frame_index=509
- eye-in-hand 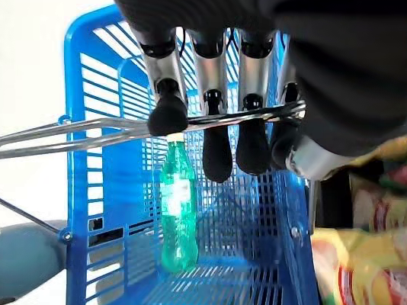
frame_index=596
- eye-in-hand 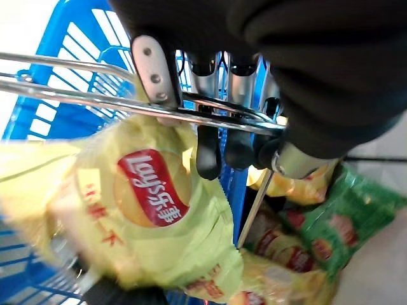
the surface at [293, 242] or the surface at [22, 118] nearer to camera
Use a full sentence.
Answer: Comparing how far the surface at [293, 242] and the surface at [22, 118] are from the camera, the nearer is the surface at [22, 118].
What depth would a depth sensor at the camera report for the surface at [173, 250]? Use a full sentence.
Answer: The depth of the surface at [173, 250] is 13.2 centimeters.
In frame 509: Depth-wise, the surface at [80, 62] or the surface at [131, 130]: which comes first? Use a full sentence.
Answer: Of the surface at [80, 62] and the surface at [131, 130], nearest the camera position is the surface at [131, 130].
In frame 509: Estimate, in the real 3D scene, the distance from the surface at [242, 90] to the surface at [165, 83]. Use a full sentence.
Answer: The Euclidean distance from the surface at [242, 90] to the surface at [165, 83] measures 4.1 centimeters.
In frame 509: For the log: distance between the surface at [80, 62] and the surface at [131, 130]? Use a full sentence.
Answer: The surface at [131, 130] lies at a distance from the surface at [80, 62] of about 23.9 centimeters.
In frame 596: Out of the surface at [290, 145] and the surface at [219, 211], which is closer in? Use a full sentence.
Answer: Of the surface at [290, 145] and the surface at [219, 211], the one in front from the camera's view is the surface at [290, 145].
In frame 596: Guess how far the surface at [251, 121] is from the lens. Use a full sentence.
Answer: The distance between the lens and the surface at [251, 121] is 11.1 centimeters.
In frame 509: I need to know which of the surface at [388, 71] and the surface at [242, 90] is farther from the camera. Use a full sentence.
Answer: Of the surface at [388, 71] and the surface at [242, 90], the one with the larger depth is the surface at [242, 90].
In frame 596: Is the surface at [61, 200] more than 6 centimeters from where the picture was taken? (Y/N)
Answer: Y
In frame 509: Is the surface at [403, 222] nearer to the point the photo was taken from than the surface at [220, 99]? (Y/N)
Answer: N
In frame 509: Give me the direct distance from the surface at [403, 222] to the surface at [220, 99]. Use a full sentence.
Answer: The distance of the surface at [403, 222] from the surface at [220, 99] is about 40.2 centimeters.
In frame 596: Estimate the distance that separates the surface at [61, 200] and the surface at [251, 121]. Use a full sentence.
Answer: The estimated distance from the surface at [251, 121] to the surface at [61, 200] is 13.0 centimeters.
